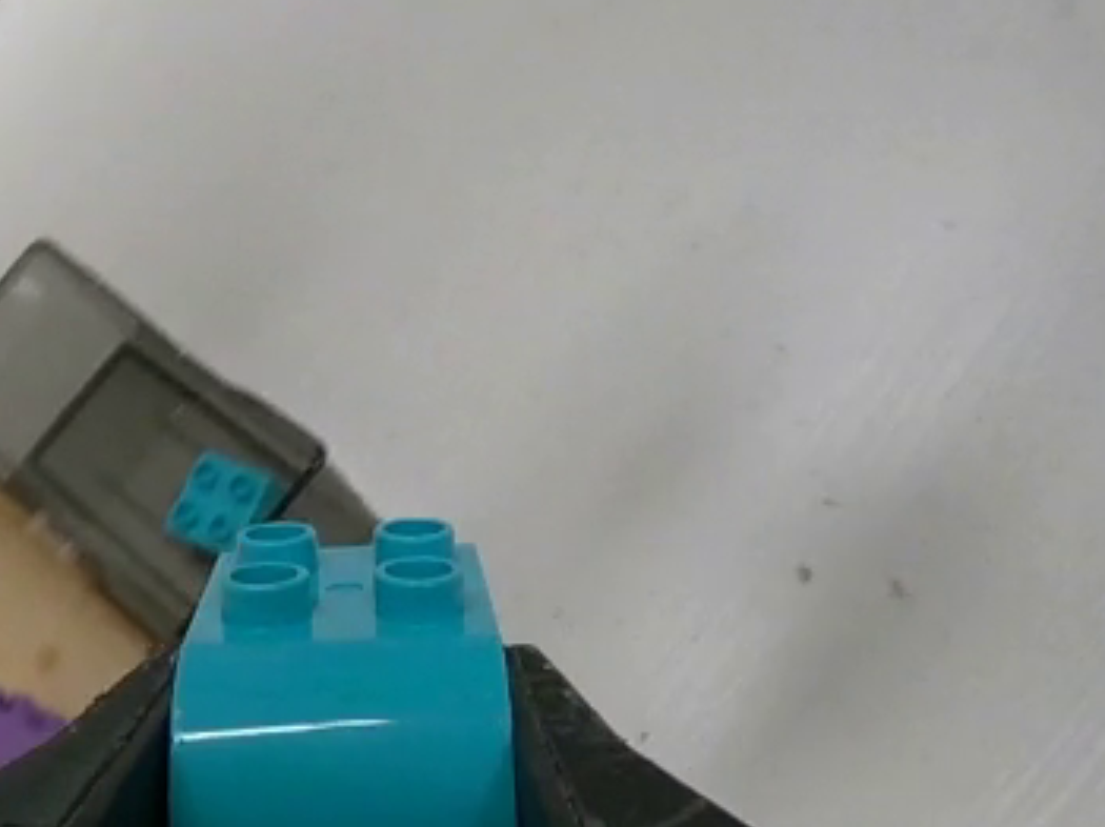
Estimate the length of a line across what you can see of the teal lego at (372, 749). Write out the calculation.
True size ≈ 3.0 cm
Opposite edges: (171, 758), (509, 743)
Apparent size = √((509 - 171)² + (758 - 743)²) = 338 px
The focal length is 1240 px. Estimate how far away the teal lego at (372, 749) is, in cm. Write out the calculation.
Depth = focal length × true size / apparent size = 1240 × 3.0 / 338 = 11.0 cm
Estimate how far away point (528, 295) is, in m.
0.447
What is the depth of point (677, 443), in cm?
40.8
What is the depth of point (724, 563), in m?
0.389
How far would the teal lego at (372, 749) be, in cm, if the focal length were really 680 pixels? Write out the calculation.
Depth = focal length × true size / apparent size = 680 × 3.0 / 338 = 6.0 cm
